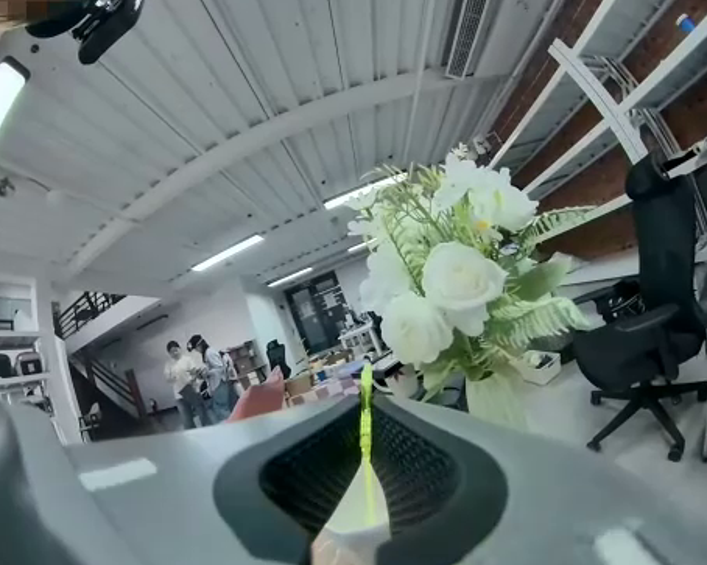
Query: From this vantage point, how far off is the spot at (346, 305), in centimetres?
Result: Around 504 cm.
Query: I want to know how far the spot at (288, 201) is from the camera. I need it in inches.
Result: Close to 130 in.
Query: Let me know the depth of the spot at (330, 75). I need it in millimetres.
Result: It's roughly 1606 mm from the lens.
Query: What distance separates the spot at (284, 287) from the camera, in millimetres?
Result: Roughly 5359 mm from the viewpoint.
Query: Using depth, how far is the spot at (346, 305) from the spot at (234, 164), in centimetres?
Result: Looks like 351 cm.
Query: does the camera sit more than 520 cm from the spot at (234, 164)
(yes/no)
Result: No.
